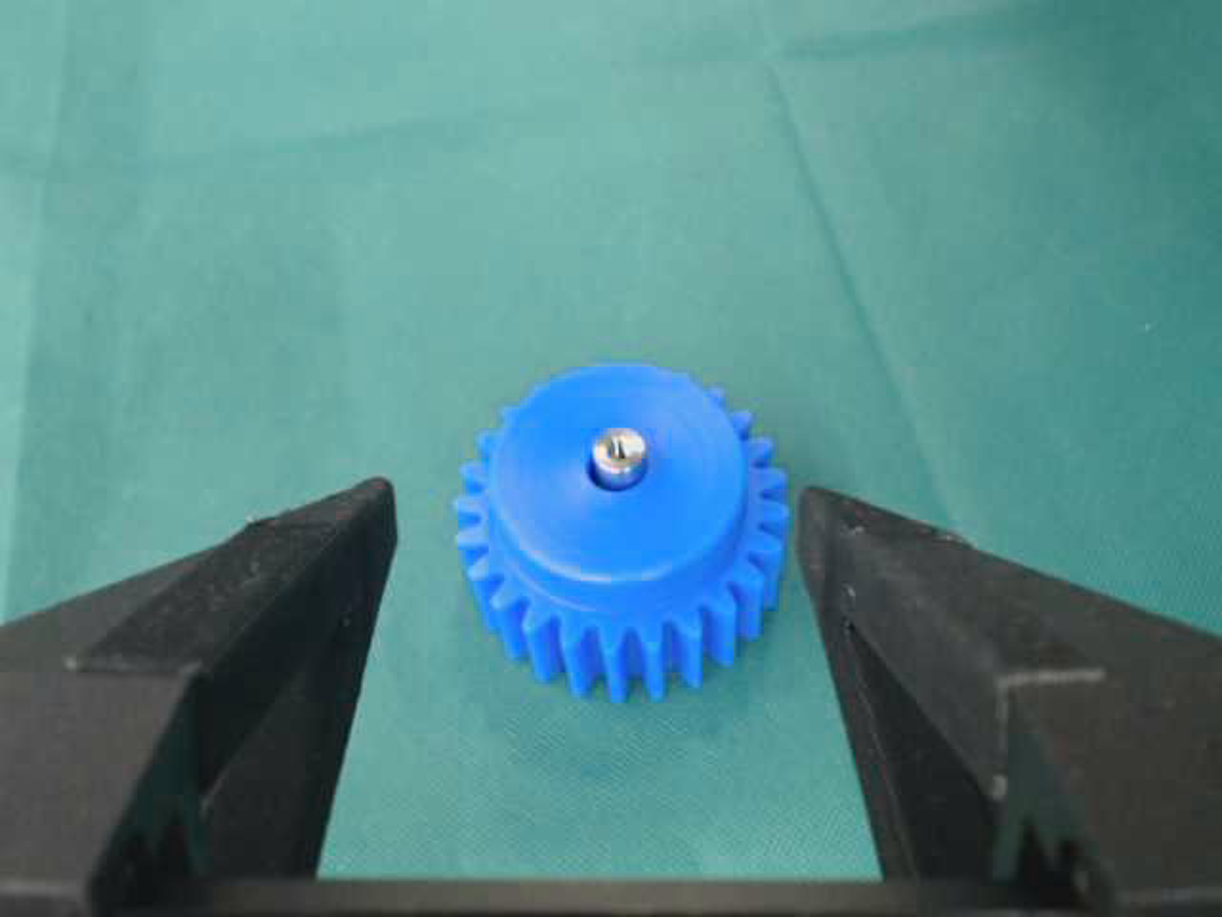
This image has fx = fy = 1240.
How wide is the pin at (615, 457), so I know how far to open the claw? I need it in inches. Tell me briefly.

Around 0.5 inches, I'd say.

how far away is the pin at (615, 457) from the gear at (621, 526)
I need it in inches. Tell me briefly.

About 0.6 inches apart.

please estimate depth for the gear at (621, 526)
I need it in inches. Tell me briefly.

It's roughly 10.8 inches from the lens.

